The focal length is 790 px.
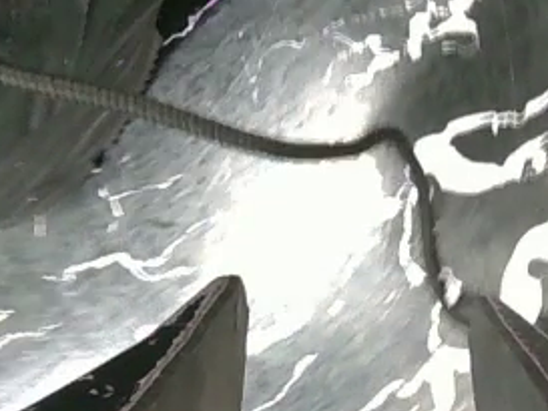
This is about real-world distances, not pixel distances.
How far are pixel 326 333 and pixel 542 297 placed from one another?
66 mm

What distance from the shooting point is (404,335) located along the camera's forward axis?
232 mm

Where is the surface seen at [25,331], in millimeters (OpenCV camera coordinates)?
(-82, 42, 271)

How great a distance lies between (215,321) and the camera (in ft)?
0.412

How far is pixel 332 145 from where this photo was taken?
0.224 meters

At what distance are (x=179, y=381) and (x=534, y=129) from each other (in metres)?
0.141

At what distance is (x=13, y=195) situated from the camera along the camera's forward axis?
0.723ft

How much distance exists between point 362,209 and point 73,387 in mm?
138

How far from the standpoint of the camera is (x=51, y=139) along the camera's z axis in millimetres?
199

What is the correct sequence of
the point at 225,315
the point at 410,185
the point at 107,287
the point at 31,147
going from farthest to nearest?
the point at 107,287
the point at 410,185
the point at 31,147
the point at 225,315

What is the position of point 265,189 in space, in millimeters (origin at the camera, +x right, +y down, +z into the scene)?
(-2, -5, 234)

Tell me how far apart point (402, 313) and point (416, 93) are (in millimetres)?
65

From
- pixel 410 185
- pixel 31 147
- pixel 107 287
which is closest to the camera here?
pixel 31 147

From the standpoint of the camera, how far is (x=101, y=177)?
0.814 feet

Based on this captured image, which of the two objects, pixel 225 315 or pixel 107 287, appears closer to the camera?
pixel 225 315

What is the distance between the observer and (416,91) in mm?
214

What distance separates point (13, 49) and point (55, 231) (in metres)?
0.117

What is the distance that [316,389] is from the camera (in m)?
0.245

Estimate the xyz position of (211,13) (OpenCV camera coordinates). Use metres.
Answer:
(-0.017, -0.054, 0.225)

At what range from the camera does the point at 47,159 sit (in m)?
0.209

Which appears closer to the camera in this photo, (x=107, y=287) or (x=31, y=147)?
(x=31, y=147)

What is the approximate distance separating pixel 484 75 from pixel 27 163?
4.73 inches
